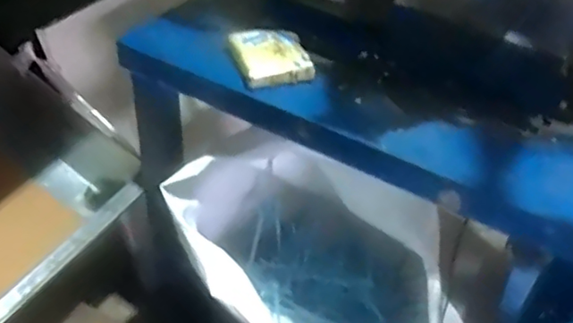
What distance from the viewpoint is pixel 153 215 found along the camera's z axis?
1159 millimetres

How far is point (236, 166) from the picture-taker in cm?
100.1

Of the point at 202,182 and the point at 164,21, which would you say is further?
the point at 202,182

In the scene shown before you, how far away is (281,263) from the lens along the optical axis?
98.8 cm

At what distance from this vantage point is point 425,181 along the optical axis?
24.75 inches

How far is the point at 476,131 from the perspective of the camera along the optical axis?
66.3 centimetres

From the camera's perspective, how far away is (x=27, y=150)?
117.4cm

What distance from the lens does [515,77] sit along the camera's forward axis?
63.4cm

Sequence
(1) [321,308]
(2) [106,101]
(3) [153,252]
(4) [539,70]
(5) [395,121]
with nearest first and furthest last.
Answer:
(4) [539,70] < (5) [395,121] < (1) [321,308] < (2) [106,101] < (3) [153,252]

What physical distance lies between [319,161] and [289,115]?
343 mm

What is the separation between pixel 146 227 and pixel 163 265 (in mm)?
85

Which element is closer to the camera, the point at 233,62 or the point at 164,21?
the point at 233,62

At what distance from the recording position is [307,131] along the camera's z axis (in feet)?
2.237

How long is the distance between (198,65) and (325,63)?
16.5 centimetres

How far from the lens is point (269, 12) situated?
2.593 feet

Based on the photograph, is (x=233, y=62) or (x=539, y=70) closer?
(x=539, y=70)

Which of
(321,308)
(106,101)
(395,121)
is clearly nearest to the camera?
(395,121)

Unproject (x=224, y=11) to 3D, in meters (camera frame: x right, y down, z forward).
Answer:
(-0.085, -0.206, 0.798)

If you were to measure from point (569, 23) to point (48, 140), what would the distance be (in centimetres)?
96.8

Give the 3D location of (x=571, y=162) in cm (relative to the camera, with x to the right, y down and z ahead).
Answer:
(32.1, 0.1, 64.5)

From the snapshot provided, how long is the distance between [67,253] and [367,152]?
18.44 inches

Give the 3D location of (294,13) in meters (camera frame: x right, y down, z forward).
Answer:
(0.011, -0.202, 0.795)

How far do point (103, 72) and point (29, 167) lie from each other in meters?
0.291
